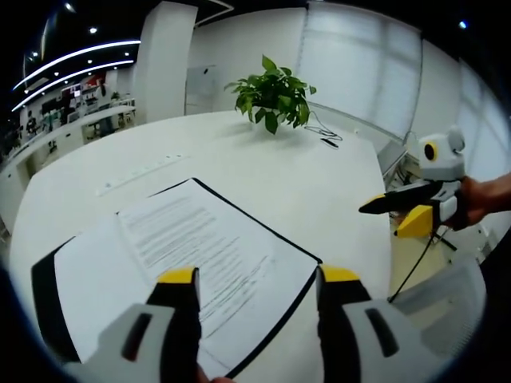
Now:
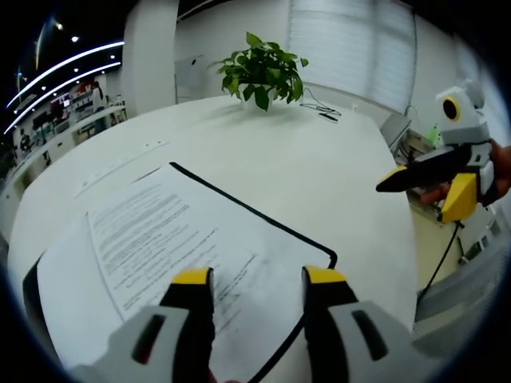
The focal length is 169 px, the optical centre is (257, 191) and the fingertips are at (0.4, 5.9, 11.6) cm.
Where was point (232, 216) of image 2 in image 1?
[248, 229]
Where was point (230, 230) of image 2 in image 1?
[247, 239]
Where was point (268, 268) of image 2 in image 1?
[275, 271]
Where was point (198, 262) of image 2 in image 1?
[224, 261]
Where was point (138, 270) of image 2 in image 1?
[176, 264]
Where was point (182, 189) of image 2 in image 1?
[208, 203]
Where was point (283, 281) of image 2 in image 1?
[285, 279]
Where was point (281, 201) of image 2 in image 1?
[284, 216]
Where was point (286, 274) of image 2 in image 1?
[287, 274]
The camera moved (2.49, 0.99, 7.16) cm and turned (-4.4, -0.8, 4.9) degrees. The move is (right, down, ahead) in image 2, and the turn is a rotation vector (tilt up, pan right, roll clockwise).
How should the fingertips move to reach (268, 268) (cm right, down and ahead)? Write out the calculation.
In image 1: (275, 271)
Lens distortion: too large to triangulate
Depth ≈ 14.5 cm
Right of the camera ≈ 1.0 cm
Down from the camera ≈ 7.1 cm
From the fingertips = (right, down, depth) − fingertips = (1.0, 7.1, 14.5) − (0.4, 5.9, 11.6) = (0.6, 1.2, 2.9) cm
Between the fingers? no
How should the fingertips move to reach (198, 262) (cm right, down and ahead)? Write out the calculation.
In image 1: (224, 261)
Lens distortion: too large to triangulate
Depth ≈ 14.3 cm
Right of the camera ≈ -5.6 cm
Down from the camera ≈ 6.8 cm
From the fingertips = (right, down, depth) − fingertips = (-5.6, 6.8, 14.3) − (0.4, 5.9, 11.6) = (-6.0, 0.9, 2.7) cm
Between the fingers? no
